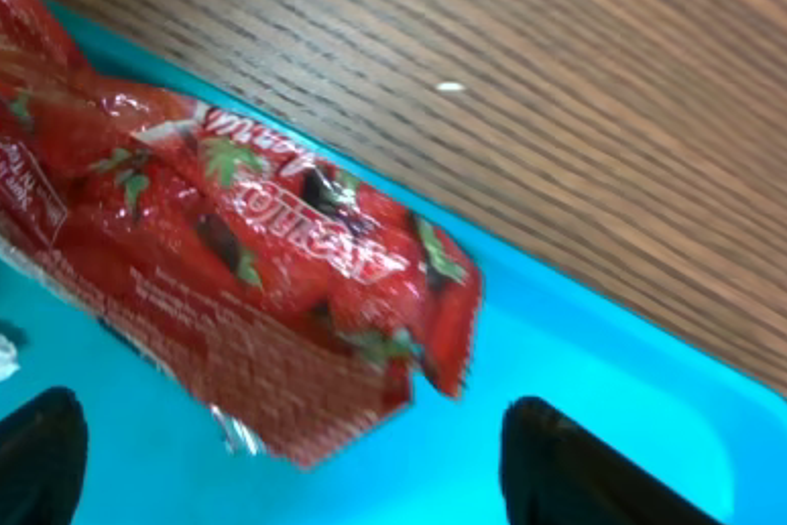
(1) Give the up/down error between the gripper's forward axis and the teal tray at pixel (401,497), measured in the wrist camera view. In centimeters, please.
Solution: Down 7.0cm
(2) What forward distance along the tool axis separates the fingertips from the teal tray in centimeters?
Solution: 4.5cm
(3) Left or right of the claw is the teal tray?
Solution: Right
